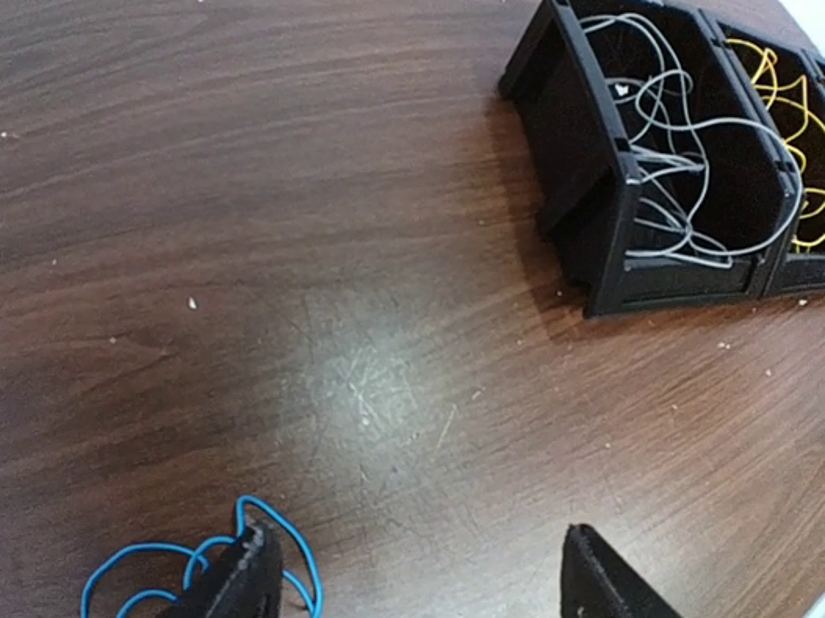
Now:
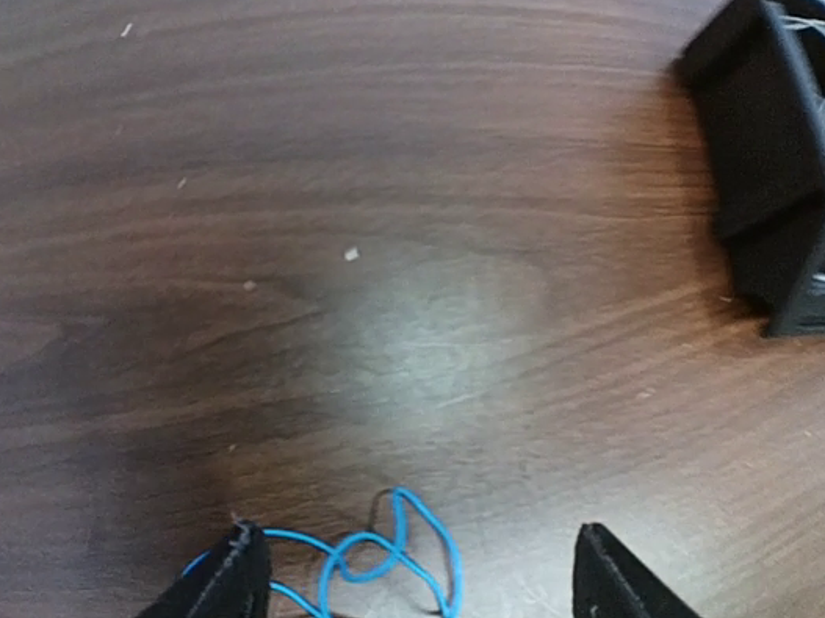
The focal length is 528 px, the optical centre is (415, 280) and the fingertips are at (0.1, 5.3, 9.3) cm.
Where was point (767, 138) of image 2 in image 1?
[571, 134]
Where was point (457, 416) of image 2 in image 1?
[295, 431]
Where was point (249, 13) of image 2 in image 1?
[103, 104]
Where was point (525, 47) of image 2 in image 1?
[343, 95]
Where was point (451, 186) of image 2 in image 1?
[277, 232]
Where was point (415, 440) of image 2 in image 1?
[260, 455]
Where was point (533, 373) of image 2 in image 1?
[362, 386]
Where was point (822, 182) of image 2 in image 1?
[613, 163]
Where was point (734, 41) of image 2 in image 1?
[535, 49]
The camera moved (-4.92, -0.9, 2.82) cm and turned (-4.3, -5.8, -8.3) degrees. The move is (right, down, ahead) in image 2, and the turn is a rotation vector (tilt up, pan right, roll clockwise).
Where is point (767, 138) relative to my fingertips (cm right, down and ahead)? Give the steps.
In image 1: (571, 134)
Lens distortion: too large to triangulate
Estimated depth ≈ 19.4 cm
Right of the camera ≈ 15.7 cm
Down from the camera ≈ -6.3 cm
Offset = (right, down, depth) - fingertips = (15.7, -6.3, 19.4) - (0.1, 5.3, 9.3) = (15.6, -11.6, 10.1) cm
Between the fingers? no
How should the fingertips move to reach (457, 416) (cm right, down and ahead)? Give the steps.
In image 1: (295, 431)
Lens distortion: too large to triangulate
Estimated depth ≈ 18.2 cm
Right of the camera = (x - centre x) · depth / focal length = (457 - 415) · 18.2 / 528 = 1.4 cm
Down from the camera = (y - centre y) · depth / focal length = (416 - 280) · 18.2 / 528 = 4.7 cm
Offset = (right, down, depth) - fingertips = (1.4, 4.7, 18.2) - (0.1, 5.3, 9.3) = (1.3, -0.6, 8.9) cm
Between the fingers? no
